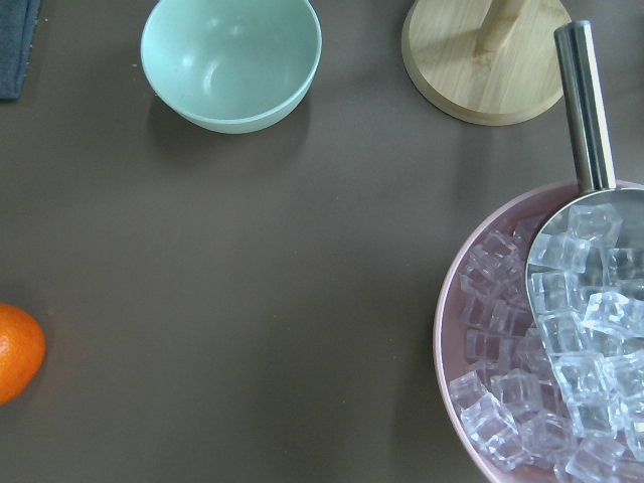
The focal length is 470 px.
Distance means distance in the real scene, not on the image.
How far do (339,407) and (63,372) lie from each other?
0.21m

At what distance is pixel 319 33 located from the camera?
34.7cm

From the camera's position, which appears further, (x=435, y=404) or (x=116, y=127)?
(x=116, y=127)

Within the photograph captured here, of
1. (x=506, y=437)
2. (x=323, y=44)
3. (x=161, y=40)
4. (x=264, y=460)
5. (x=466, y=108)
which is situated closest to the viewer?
(x=506, y=437)

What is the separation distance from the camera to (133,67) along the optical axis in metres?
0.41

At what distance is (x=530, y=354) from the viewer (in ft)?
0.96

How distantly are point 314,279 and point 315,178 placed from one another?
84mm

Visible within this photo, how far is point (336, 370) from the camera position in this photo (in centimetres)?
34.8

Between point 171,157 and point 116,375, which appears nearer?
point 116,375

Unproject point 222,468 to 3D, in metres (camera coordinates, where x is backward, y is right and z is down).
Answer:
(-0.333, -0.072, 0.164)

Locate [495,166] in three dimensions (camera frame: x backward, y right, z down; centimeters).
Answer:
(-38.5, 14.2, -6.1)

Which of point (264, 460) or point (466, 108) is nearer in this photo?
point (264, 460)

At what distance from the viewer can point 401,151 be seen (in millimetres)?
388

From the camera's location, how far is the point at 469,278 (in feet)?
1.04

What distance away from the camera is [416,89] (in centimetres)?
40.2

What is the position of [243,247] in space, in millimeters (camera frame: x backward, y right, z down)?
(-370, -64, 6)

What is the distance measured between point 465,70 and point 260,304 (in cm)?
25.8

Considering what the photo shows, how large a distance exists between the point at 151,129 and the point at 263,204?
118 mm

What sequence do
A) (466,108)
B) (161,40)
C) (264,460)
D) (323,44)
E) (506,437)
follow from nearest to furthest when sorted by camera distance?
(506,437) → (264,460) → (161,40) → (466,108) → (323,44)

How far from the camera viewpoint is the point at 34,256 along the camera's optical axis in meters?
0.37

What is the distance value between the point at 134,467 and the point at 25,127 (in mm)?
292

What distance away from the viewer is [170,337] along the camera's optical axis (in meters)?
0.35

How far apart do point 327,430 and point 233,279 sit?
133 mm
